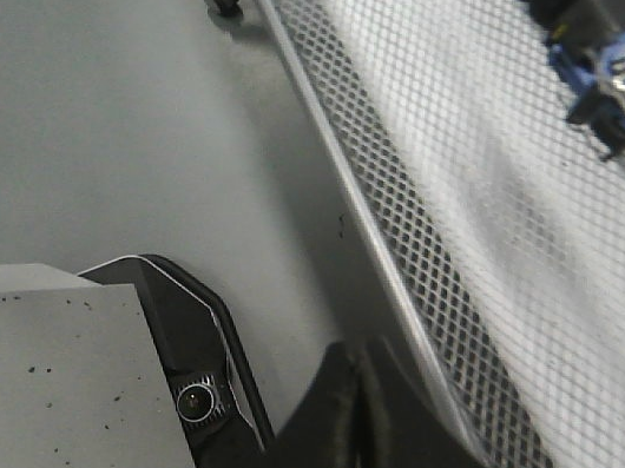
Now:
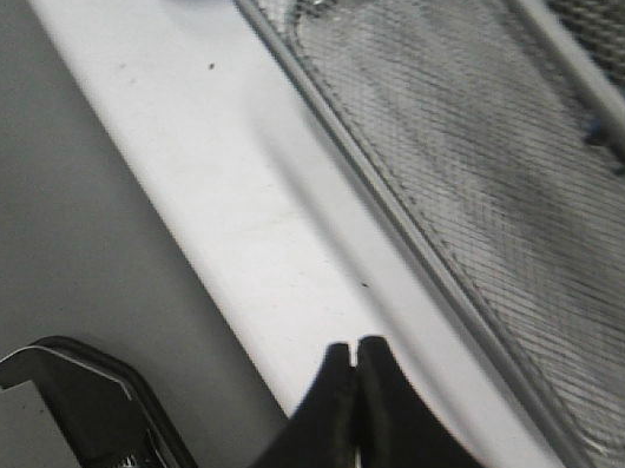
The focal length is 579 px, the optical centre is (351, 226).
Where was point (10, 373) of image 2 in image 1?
[113, 275]
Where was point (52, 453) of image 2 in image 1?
[142, 353]
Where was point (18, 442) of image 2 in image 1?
[116, 333]
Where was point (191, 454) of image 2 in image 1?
[260, 394]
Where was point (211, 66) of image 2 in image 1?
out of view
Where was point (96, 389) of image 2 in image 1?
[186, 309]
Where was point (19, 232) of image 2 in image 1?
[139, 154]
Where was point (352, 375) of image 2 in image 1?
on the gripper
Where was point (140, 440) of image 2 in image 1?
[218, 366]
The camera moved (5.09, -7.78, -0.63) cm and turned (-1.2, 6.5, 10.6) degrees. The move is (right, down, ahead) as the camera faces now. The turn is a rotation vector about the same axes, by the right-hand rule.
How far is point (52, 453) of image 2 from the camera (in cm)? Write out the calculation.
Match in image 1: (142, 353)
Lens distortion: small
Without the rotation = (142, 353) rotated by (1.2, -6.5, -10.6) degrees = (94, 390)
Disparity in y = 390 - 453 = -63 px
Pixels from centre = 390 - 226 = 164 px
Depth = (focal length · move down - pixels from centre · move ahead) / disparity = (579 · (-7.78) - 164 · (-0.63)) / (-63) = (-4504.62 - (-103.32)) / (-63) = -4401.3 / (-63) = 69.9 cm
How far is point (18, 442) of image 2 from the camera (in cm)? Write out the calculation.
Match in image 1: (116, 333)
Lens distortion: small
Without the rotation = (116, 333) rotated by (1.2, -6.5, -10.6) degrees = (61, 375)
Disparity in y = 375 - 442 = -67 px
Pixels from centre = 375 - 226 = 149 px
Depth = (focal length · move down - pixels from centre · move ahead) / disparity = (579 · (-7.78) - 149 · (-0.63)) / (-67) = (-4504.62 - (-93.87)) / (-67) = -4410.75 / (-67) = 65.8 cm
